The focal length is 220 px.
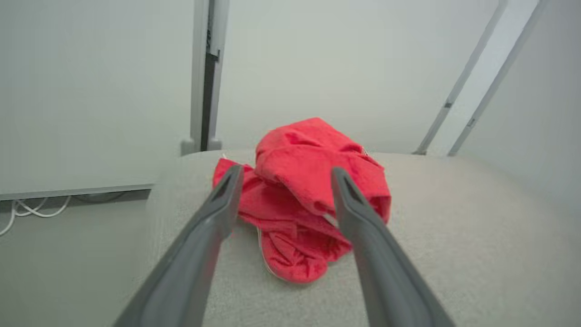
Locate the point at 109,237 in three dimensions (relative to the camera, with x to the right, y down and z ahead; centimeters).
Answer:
(-48.4, 20.3, 58.0)

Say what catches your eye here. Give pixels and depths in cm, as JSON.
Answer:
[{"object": "clothing", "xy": [308, 154], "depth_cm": 19.3}]

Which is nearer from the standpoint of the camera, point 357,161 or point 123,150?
point 357,161

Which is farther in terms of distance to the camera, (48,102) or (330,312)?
(48,102)

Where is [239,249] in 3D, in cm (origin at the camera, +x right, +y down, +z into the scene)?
(-5.2, 9.2, 23.2)

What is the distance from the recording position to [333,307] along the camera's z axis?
201 millimetres

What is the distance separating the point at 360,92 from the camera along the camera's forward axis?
869 millimetres

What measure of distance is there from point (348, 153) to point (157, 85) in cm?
56.8

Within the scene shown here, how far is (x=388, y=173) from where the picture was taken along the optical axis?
430mm

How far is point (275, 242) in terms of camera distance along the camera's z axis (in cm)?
21.0

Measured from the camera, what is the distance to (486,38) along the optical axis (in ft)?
2.784

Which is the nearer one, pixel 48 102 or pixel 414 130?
pixel 48 102

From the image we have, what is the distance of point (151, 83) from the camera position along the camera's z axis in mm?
556

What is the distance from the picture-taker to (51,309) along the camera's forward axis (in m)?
0.418

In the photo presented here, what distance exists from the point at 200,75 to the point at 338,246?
0.569 meters

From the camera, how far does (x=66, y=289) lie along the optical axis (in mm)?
456

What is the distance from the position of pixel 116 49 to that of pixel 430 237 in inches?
28.04

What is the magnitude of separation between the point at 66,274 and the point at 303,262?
61.3 centimetres
